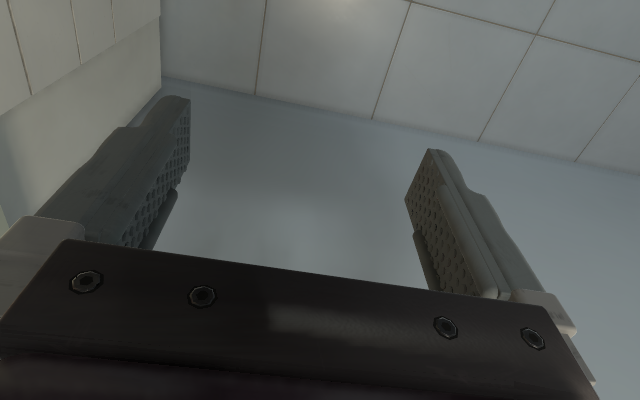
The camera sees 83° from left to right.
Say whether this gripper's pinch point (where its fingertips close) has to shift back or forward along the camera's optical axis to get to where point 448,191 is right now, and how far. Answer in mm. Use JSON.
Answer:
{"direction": "back", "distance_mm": 26}

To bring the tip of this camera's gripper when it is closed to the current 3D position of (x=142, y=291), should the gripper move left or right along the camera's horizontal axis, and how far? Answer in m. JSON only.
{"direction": "left", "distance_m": 0.023}

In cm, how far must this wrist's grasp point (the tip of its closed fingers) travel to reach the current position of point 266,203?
63.3

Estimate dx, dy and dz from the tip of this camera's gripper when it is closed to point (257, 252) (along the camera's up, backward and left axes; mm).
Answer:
(-114, -508, 108)

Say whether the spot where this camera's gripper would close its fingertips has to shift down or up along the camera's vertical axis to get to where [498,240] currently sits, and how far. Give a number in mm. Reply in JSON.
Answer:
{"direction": "down", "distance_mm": 31}

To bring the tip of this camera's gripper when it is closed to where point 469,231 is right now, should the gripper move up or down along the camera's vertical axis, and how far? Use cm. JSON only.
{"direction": "down", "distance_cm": 2.9}

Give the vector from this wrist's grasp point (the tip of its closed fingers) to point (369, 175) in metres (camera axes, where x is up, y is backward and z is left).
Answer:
(0.045, -0.810, -0.136)

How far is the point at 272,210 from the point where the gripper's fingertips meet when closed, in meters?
0.618

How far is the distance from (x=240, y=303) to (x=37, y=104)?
65.0 centimetres

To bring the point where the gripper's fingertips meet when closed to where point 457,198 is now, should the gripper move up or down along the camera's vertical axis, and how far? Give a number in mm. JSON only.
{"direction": "down", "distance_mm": 19}

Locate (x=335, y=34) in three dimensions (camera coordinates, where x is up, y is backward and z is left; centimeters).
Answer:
(49.6, -109.1, -4.6)

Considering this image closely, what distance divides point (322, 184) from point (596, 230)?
0.777 metres

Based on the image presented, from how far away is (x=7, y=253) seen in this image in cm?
6.8

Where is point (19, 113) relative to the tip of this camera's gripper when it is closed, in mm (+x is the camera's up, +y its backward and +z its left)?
(101, -355, 413)

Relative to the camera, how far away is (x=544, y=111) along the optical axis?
125.2 cm

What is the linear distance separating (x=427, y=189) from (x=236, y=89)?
1148 millimetres

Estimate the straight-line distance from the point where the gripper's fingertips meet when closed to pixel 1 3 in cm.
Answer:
49.2

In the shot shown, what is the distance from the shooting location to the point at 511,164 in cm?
122.9

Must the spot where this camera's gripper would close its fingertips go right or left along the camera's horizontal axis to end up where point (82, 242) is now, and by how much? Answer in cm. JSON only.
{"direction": "left", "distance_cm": 3.6}

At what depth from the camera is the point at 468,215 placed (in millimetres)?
117
